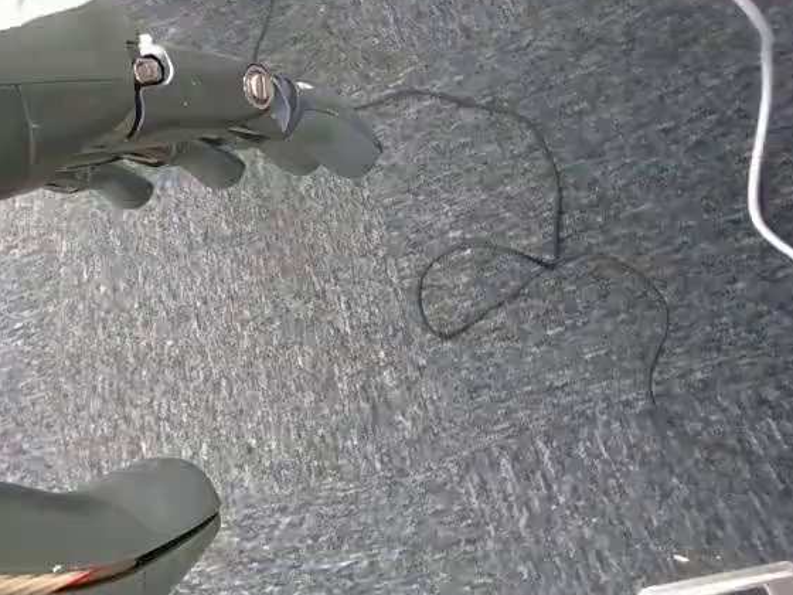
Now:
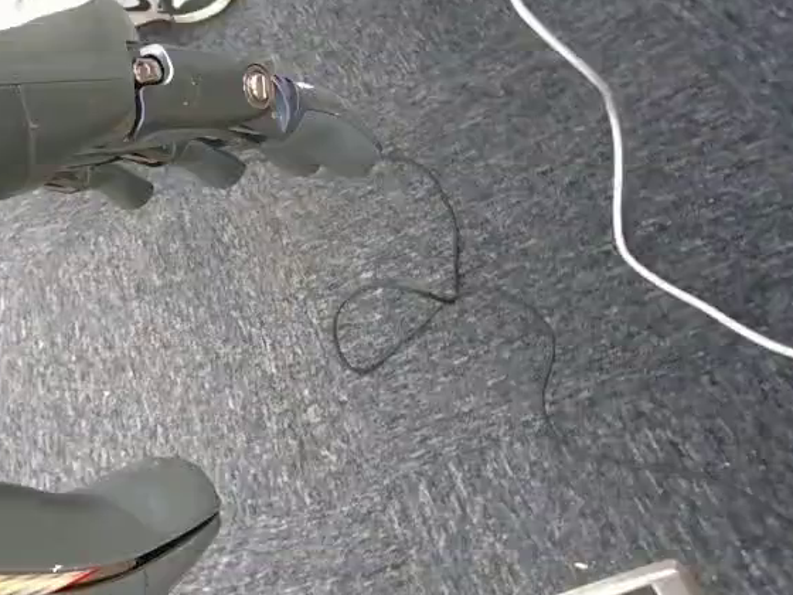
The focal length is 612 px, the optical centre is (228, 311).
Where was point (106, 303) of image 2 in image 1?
[172, 251]
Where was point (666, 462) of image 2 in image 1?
[791, 456]
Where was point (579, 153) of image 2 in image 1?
[711, 109]
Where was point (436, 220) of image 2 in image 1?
[536, 178]
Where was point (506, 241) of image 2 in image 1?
[616, 204]
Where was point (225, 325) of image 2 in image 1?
[297, 279]
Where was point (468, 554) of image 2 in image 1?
[551, 535]
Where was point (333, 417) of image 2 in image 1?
[410, 381]
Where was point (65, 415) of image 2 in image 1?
[126, 362]
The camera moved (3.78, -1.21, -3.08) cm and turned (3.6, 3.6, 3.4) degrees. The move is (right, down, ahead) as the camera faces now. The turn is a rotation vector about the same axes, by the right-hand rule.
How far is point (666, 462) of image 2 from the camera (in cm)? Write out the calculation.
Match in image 1: (791, 456)
Lens distortion: small
Without the rotation = (791, 456) rotated by (-3.6, -3.6, -3.4) degrees = (740, 457)
Disparity in x = 740 - 666 = 74 px
Pixels from centre = 740 - 228 = 512 px
Depth = (focal length · move right - pixels from centre · move ahead) / disparity = (612 · 3.78 - 512 · (-3.08)) / 74 = (2313.36 - (-1576.96)) / 74 = 3890.32 / 74 = 52.6 cm
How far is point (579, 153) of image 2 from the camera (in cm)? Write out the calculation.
Match in image 1: (711, 109)
Lens distortion: small
Without the rotation = (711, 109) rotated by (-3.6, -3.6, -3.4) degrees = (632, 134)
Disparity in x = 632 - 579 = 53 px
Pixels from centre = 632 - 228 = 404 px
Depth = (focal length · move right - pixels from centre · move ahead) / disparity = (612 · 3.78 - 404 · (-3.08)) / 53 = (2313.36 - (-1244.32)) / 53 = 3557.68 / 53 = 67.1 cm
